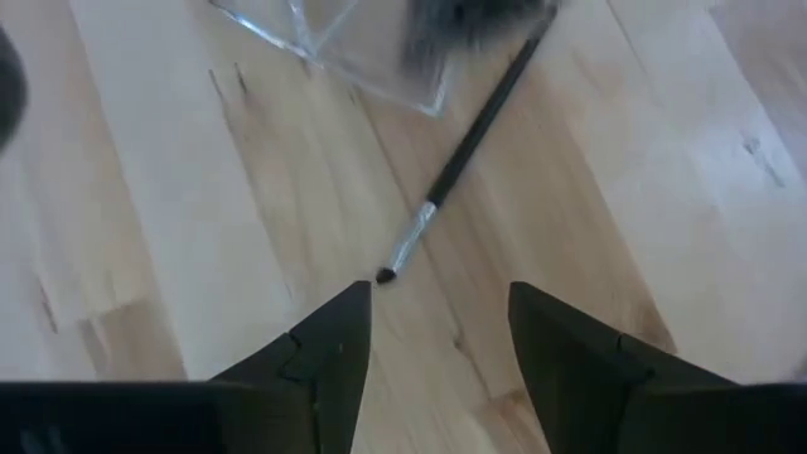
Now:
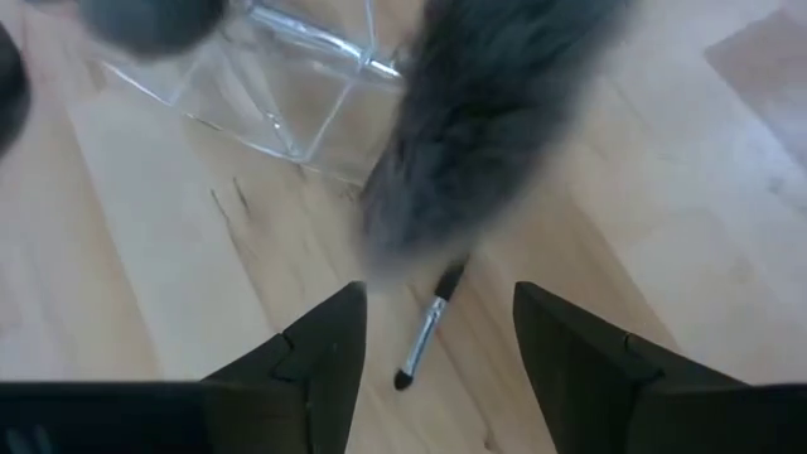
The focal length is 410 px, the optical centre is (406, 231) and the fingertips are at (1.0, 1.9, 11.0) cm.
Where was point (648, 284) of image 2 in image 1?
[625, 220]
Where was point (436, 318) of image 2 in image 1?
[424, 223]
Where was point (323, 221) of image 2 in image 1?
[323, 116]
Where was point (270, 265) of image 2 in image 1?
[264, 152]
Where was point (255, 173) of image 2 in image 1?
[257, 60]
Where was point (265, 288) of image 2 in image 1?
[258, 175]
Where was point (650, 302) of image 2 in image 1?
[624, 236]
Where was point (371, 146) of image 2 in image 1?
[379, 49]
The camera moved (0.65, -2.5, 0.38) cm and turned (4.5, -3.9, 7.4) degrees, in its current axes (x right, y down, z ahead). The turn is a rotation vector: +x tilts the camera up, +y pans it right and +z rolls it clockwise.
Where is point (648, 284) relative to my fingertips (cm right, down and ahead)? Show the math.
In image 1: (625, 220)
Lens distortion: small
Corrected for the turn = (625, 220) rotated by (-4.5, 3.9, -7.4) degrees = (660, 221)
Shift in y = 221 - 284 = -63 px
Pixels from centre = 221 - 231 = -10 px
Depth = (focal length * move down - pixels from centre * move ahead) / shift = (410 * (-2.5) - (-10) * 0.38) / (-63) = (-1025 - (-3.8)) / (-63) = -1021.2 / (-63) = 16.2 cm
Right of the camera = (x - centre x) * depth / focal length = (648 - 406) * 16.2 / 410 = 9.6 cm
Down from the camera = (y - centre y) * depth / focal length = (284 - 231) * 16.2 / 410 = 2.1 cm
From the fingertips = (right, down, depth) - fingertips = (9.6, 2.1, 16.2) - (1.0, 1.9, 11.0) = (8.6, 0.2, 5.2) cm
Between the fingers? no
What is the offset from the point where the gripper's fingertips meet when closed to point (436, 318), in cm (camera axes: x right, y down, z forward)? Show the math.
In image 1: (424, 223)
Lens distortion: small
Corrected for the turn = (424, 223) rotated by (-4.5, 3.9, -7.4) degrees = (453, 251)
Shift in y = 251 - 318 = -67 px
Pixels from centre = 251 - 231 = 20 px
Depth = (focal length * move down - pixels from centre * move ahead) / shift = (410 * (-2.5) - 20 * 0.38) / (-67) = (-1025 - 7.6) / (-67) = -1032.6 / (-67) = 15.4 cm
Right of the camera = (x - centre x) * depth / focal length = (436 - 406) * 15.4 / 410 = 1.1 cm
Down from the camera = (y - centre y) * depth / focal length = (318 - 231) * 15.4 / 410 = 3.3 cm
From the fingertips = (right, down, depth) - fingertips = (1.1, 3.3, 15.4) - (1.0, 1.9, 11.0) = (0.1, 1.4, 4.4) cm
Between the fingers? no
